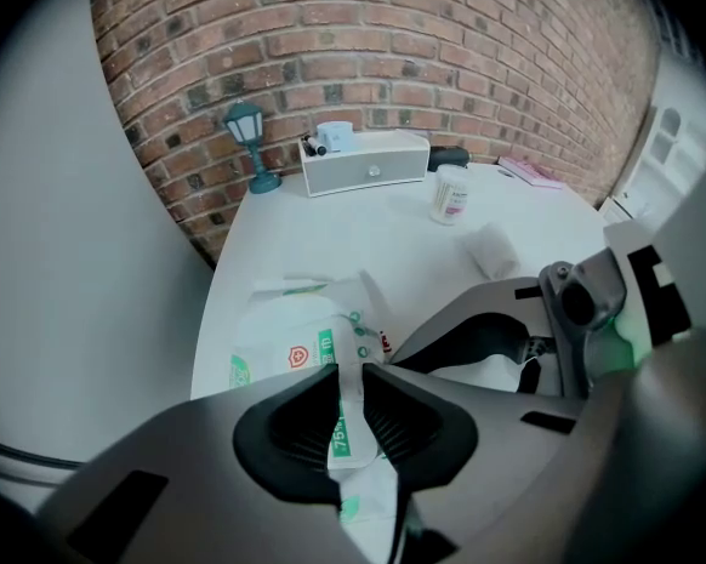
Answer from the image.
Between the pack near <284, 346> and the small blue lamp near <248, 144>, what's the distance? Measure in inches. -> It's about 15 in.
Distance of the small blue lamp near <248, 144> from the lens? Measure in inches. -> Estimated at 11 in.
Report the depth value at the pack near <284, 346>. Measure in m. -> About 0.13 m from the camera.
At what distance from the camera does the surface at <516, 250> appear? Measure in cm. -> The camera is 23 cm from the surface at <516, 250>.
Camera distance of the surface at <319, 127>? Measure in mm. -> Estimated at 288 mm.
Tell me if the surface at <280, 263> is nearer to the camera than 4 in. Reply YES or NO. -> NO.
